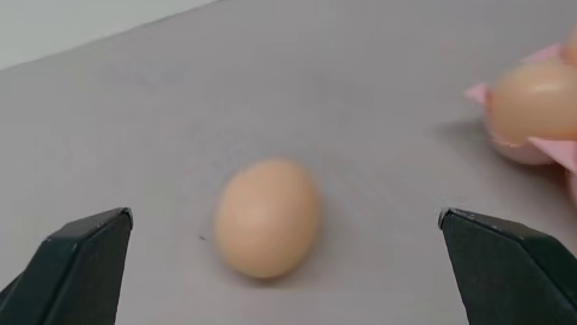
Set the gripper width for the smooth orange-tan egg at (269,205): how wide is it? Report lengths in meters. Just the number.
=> 0.039
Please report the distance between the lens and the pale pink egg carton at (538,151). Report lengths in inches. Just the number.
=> 7.4
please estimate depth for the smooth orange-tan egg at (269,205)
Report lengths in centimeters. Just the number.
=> 16.9
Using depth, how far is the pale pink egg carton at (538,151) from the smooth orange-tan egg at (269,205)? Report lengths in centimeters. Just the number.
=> 11.3
